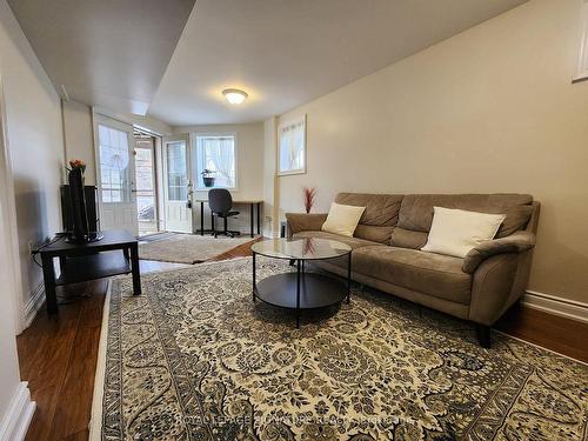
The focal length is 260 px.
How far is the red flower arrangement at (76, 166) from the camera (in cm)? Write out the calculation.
Edges: (68, 166), (86, 166)
Real size: about 14.9 cm
Apparent size = 86 - 68 = 18 px
Distance from the camera = focal length * real size / apparent size = 260 * 14.9 / 18 = 215.2 cm
